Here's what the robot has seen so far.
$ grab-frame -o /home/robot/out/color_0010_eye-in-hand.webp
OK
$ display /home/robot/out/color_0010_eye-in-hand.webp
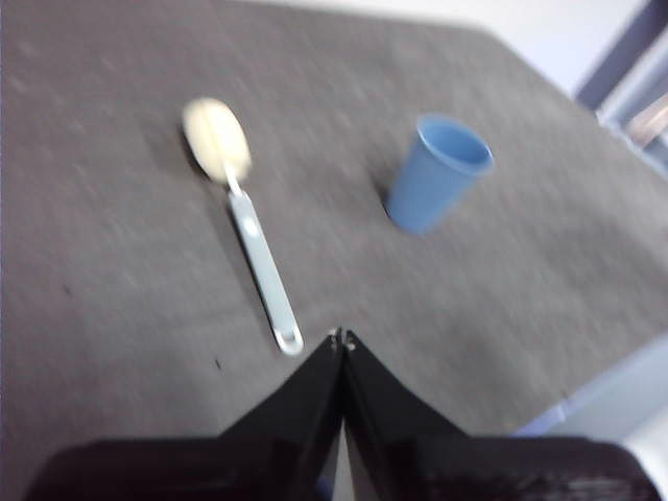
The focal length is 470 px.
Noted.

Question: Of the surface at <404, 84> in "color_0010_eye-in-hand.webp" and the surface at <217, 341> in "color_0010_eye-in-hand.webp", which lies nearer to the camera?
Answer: surface at <217, 341> in "color_0010_eye-in-hand.webp"

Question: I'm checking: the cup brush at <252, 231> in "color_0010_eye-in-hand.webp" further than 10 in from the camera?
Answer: Yep

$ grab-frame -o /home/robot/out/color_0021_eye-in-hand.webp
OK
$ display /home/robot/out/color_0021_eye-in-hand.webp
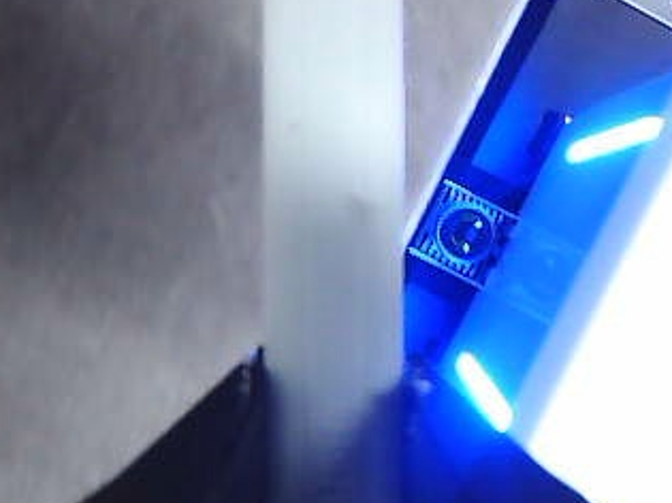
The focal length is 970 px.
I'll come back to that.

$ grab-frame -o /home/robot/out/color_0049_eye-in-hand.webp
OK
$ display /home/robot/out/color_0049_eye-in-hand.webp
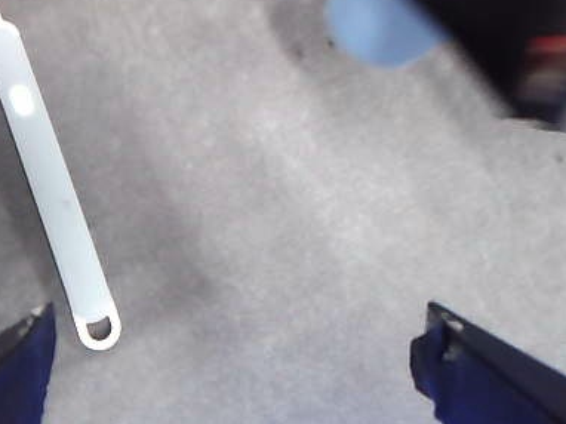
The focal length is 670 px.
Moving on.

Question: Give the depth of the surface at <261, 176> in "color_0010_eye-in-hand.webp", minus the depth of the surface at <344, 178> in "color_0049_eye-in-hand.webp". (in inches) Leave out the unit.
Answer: 4.2

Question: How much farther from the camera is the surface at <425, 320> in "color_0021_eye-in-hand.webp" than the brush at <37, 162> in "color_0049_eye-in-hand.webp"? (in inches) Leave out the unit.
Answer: 22.5

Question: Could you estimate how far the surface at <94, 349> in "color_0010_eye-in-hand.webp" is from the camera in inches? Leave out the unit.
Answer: 12.6

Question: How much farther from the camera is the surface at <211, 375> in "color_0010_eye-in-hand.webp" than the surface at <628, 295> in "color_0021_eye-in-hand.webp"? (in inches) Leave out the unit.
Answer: 3.7

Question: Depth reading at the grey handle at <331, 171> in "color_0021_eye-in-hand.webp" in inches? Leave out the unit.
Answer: 4.4

